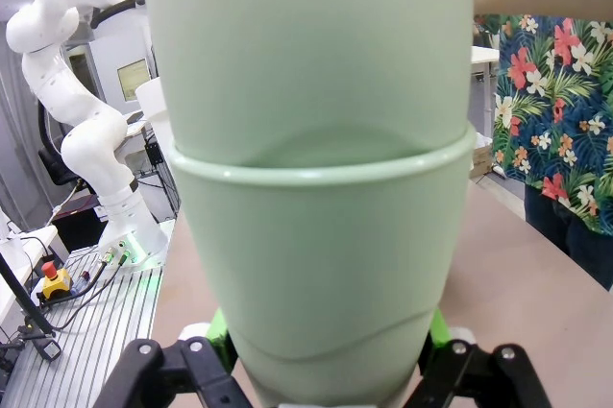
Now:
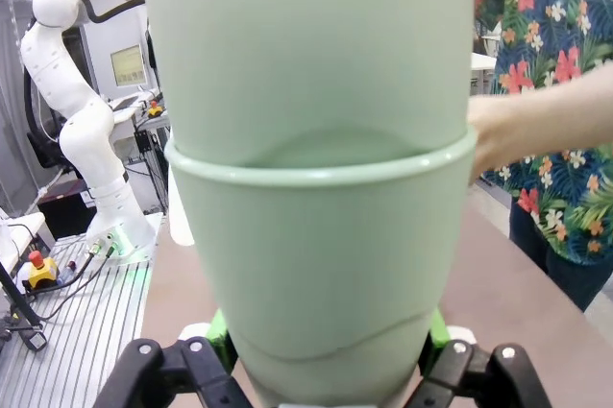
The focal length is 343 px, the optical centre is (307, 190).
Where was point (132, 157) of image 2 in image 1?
[144, 170]
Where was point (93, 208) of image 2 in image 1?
[106, 221]
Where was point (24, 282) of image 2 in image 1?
[38, 294]
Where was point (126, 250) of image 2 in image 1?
[139, 257]
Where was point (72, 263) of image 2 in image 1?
[85, 273]
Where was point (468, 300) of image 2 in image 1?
[484, 286]
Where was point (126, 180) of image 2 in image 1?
[134, 189]
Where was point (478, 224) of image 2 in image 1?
[490, 210]
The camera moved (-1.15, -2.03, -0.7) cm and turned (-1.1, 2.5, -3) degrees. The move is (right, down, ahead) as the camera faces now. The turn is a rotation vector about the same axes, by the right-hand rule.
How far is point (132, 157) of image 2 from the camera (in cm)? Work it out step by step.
Match in image 1: (144, 170)
Lens distortion: too large to triangulate
Depth ≈ 240.9 cm
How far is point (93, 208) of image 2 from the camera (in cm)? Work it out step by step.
Match in image 1: (106, 221)
Lens distortion: too large to triangulate
Depth ≈ 197.9 cm
